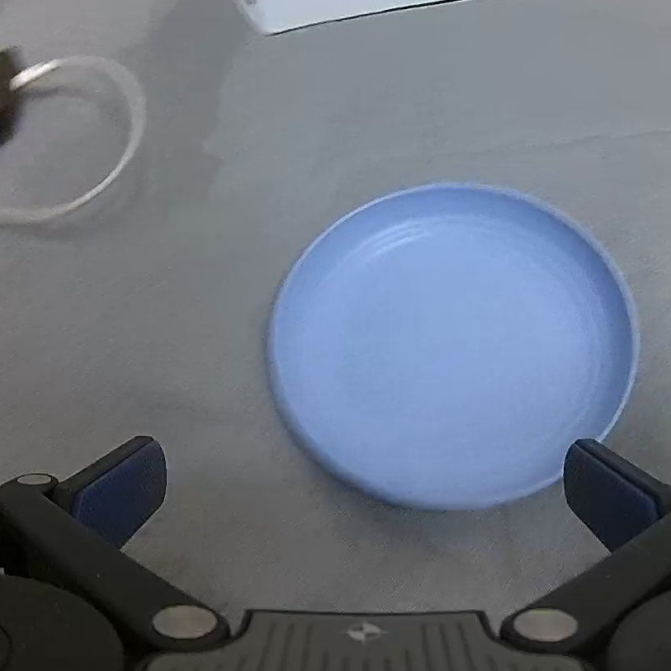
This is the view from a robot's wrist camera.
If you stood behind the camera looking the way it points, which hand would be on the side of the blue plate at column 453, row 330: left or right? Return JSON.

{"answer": "right"}

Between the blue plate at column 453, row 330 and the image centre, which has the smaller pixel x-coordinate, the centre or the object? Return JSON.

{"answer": "the centre"}

